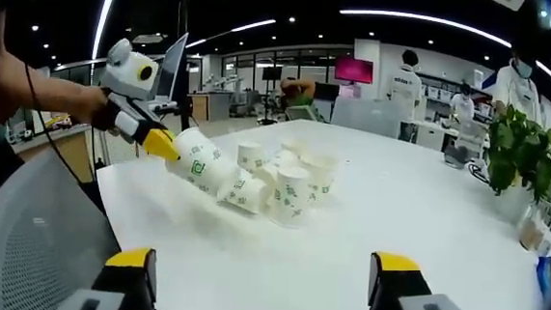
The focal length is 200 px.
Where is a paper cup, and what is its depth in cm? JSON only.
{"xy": [244, 191], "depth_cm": 32.1}
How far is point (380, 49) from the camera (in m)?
4.058
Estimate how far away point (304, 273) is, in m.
0.217
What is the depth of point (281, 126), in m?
1.088
